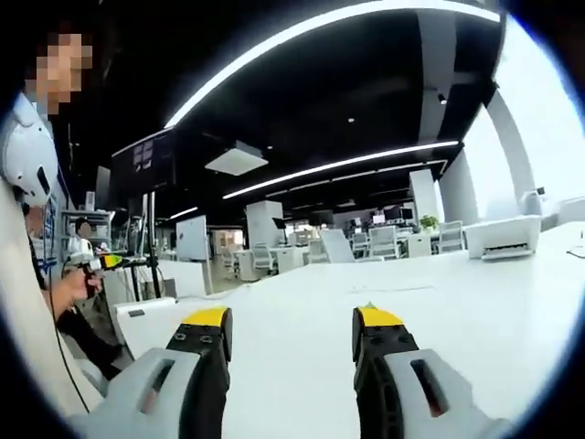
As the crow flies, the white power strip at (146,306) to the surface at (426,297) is 0.81 meters.
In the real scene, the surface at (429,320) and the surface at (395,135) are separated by 3.97 meters, point to point.
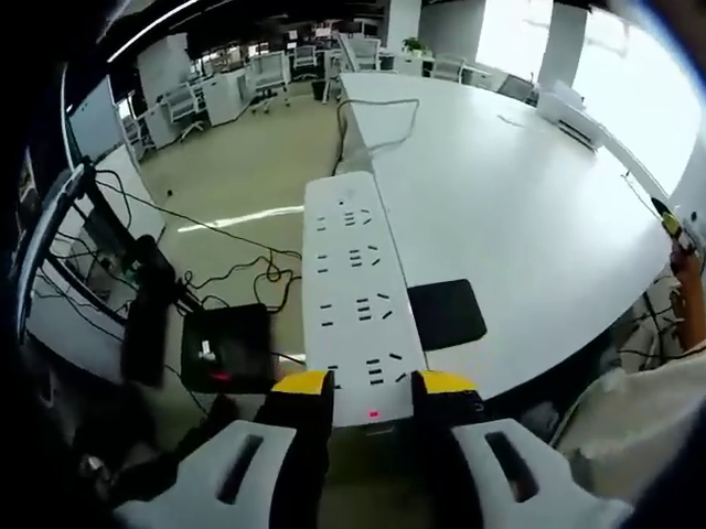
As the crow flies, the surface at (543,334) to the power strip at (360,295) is 0.16 meters.
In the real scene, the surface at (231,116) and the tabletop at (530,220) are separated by 3.58 meters, point to point.
